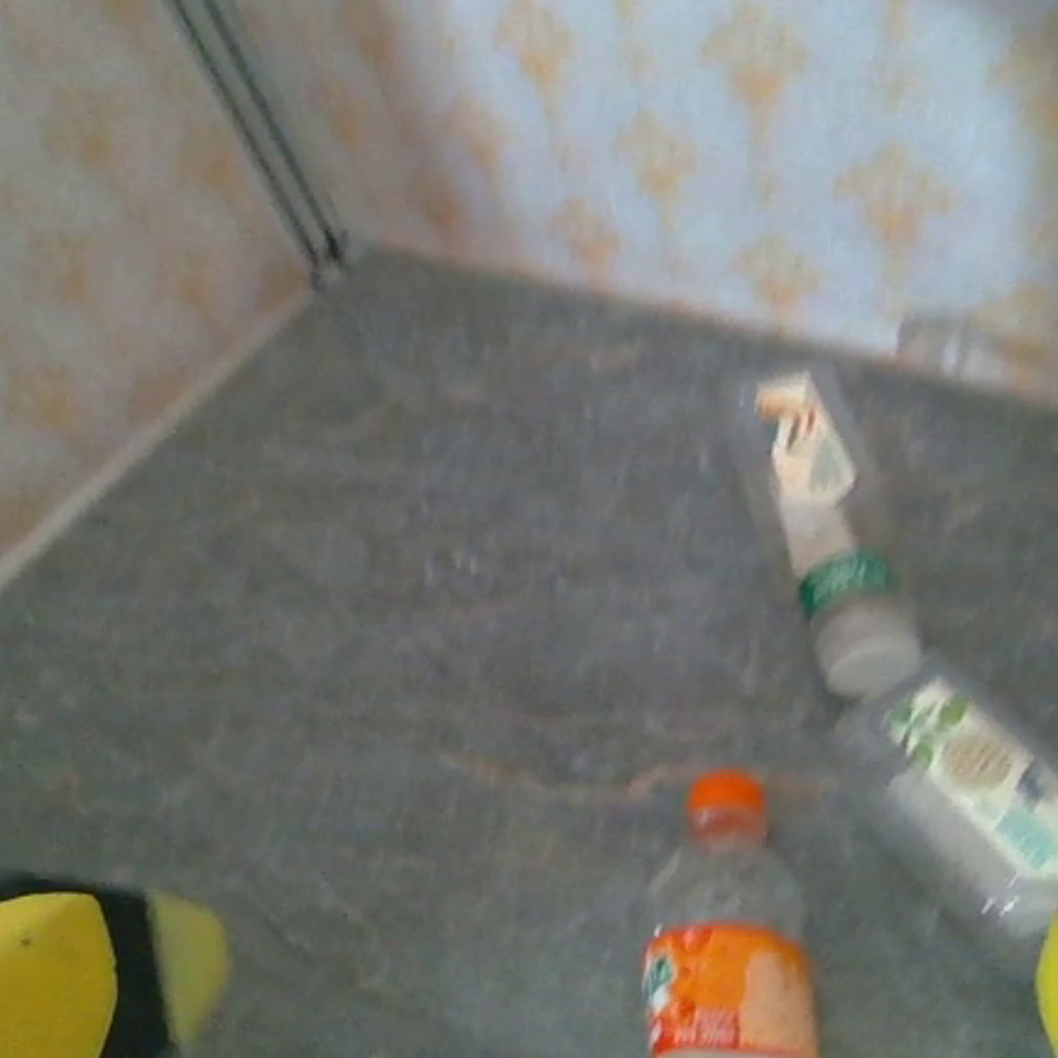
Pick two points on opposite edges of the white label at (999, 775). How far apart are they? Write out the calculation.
Actual size: about 3.1 cm
Edges: (963, 812), (1025, 749)
Size in pixels = sqrt((1025 - 963)^2 + (812 - 749)^2) = 88 px
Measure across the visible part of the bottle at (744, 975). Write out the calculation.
Actual size: about 5.6 cm
Edges: (642, 982), (808, 971)
Size in pixels = sqrt((808 - 642)^2 + (982 - 971)^2) = 166 px
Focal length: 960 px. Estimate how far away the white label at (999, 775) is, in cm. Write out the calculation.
Depth = focal length * actual size / size in pixels = 960 * 3.1 / 88 = 33.8 cm
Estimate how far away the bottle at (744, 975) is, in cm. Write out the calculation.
Depth = focal length * actual size / size in pixels = 960 * 5.6 / 166 = 32.4 cm
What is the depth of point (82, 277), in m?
0.686
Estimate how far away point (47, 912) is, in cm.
8.4
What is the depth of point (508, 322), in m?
0.649
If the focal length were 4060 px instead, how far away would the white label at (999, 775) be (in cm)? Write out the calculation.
Depth = focal length * actual size / size in pixels = 4060 * 3.1 / 88 = 143.0 cm
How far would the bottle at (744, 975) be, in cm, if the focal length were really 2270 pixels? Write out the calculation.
Depth = focal length * actual size / size in pixels = 2270 * 5.6 / 166 = 76.6 cm
